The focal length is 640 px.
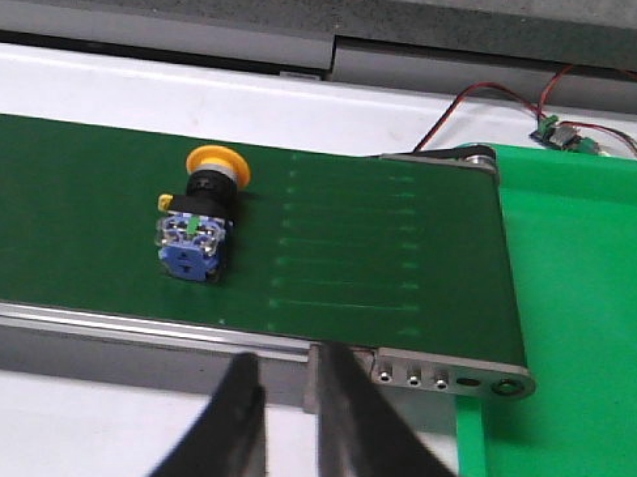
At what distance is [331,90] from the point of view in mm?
595

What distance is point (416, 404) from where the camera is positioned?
1.274ft

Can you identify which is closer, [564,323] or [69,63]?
[564,323]

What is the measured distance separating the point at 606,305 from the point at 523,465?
14.1cm

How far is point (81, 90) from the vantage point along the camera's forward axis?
560mm

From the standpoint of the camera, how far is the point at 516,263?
1.537 feet

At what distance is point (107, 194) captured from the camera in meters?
0.382

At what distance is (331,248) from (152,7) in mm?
308

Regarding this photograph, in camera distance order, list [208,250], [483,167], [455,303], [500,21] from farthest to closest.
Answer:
[500,21] → [483,167] → [455,303] → [208,250]

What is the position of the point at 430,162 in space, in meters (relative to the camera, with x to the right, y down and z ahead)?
(0.075, -0.050, 0.431)

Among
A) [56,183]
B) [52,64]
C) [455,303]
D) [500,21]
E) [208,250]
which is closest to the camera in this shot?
[208,250]

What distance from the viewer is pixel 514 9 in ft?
1.738

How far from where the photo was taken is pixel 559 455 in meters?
0.372

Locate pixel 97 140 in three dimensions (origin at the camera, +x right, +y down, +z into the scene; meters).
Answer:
(-0.144, -0.064, 0.413)

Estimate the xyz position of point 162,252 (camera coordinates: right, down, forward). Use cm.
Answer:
(-8.0, 0.7, 33.0)

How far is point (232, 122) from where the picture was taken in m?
0.550

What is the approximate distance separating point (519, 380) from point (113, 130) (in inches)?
11.46

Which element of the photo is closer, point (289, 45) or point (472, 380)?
point (472, 380)

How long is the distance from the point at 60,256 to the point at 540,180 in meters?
0.359

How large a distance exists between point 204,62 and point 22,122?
0.738ft

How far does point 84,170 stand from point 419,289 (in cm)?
21.5

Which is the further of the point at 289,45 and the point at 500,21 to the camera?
the point at 289,45

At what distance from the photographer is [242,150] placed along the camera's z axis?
42.1 centimetres
